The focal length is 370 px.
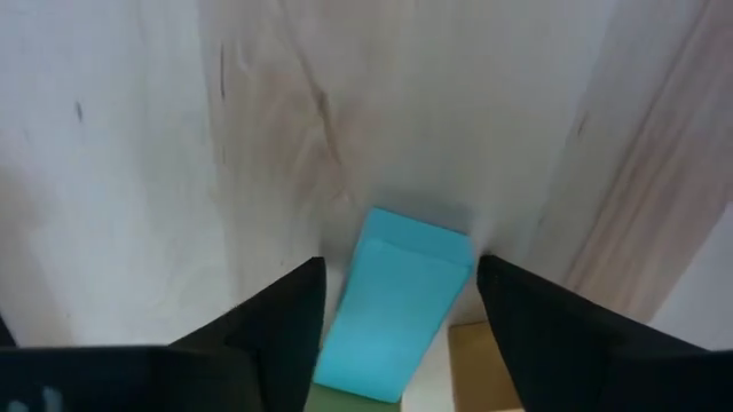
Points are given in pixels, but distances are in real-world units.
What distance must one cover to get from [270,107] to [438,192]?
1.62 inches

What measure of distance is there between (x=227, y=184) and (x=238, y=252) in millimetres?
20

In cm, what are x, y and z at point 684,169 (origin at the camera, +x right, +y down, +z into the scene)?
(6.6, -0.8, 7.6)

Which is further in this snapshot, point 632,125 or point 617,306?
point 617,306

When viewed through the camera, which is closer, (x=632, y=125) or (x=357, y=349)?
(x=632, y=125)

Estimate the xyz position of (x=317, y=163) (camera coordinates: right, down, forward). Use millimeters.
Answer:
(-12, -11, 84)

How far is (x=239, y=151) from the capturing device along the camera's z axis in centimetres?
8.4

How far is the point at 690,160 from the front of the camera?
2.97 inches

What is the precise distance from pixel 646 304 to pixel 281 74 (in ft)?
0.35

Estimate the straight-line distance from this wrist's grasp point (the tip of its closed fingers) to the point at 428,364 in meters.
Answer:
0.03

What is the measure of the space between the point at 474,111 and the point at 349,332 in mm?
61

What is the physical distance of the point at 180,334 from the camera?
12.0 centimetres

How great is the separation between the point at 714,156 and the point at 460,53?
0.06 m

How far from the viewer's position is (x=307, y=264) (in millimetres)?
97

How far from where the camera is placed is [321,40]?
7.0 cm

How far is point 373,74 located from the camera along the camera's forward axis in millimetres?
73

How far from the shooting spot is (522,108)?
7.3 centimetres

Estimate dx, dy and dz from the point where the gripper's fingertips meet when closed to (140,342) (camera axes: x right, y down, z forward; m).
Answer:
(-0.088, 0.026, 0.015)

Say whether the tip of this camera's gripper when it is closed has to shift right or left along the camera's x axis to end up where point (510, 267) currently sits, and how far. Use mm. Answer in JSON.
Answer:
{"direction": "right", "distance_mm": 25}

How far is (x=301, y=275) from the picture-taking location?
0.297 ft

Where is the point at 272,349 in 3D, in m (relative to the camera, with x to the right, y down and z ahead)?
(-0.017, 0.024, 0.065)

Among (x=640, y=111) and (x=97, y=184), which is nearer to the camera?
(x=640, y=111)

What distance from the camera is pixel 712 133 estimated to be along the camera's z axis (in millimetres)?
72

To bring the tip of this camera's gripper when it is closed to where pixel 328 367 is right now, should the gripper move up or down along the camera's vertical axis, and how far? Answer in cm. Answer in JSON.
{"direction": "down", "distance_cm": 2.5}

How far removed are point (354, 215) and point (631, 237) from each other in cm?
6.5
